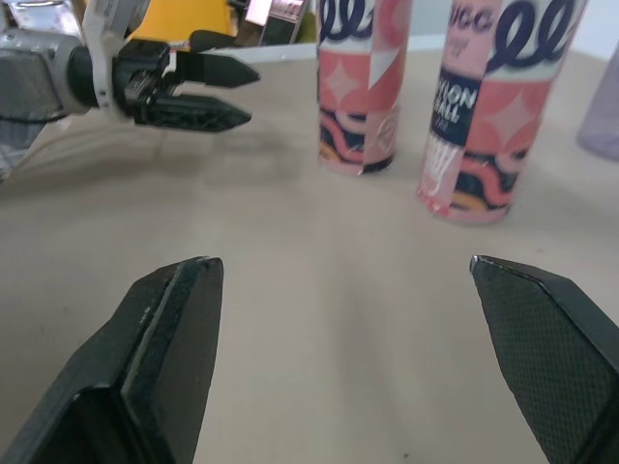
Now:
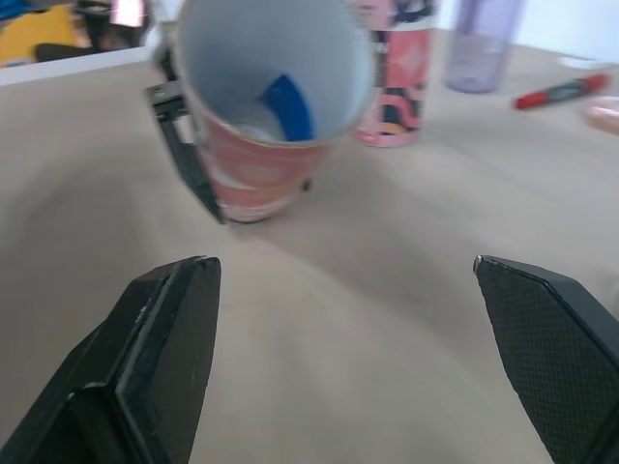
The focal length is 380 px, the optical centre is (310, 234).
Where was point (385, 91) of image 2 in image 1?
[465, 154]
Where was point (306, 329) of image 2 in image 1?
out of view
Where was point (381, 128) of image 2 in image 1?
[453, 197]
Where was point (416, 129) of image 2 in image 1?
[504, 205]
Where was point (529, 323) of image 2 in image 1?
on the gripper
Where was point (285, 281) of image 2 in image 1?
[233, 408]
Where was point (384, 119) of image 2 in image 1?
[459, 187]
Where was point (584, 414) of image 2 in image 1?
on the gripper
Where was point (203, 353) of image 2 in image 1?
on the gripper
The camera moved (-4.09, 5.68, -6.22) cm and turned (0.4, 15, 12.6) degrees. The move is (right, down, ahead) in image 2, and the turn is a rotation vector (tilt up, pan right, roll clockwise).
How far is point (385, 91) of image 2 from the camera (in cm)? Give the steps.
In image 1: (465, 154)
Lens distortion: small
Corrected for the turn = (465, 154) rotated by (-0.4, -15, -12.6) degrees = (339, 142)
Shift in y = 142 - 91 = 51 px
Pixels from centre = 142 - 234 = -92 px
Depth = (focal length × move down - pixels from centre × move ahead) / shift = (380 × 5.68 - (-92) × (-6.22)) / 51 = (2158.4 - 572.24) / 51 = 1586.16 / 51 = 31.1 cm
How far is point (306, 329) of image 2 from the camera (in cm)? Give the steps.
In image 1: out of view, so can't triangulate
Estimated depth ≈ 18.0 cm
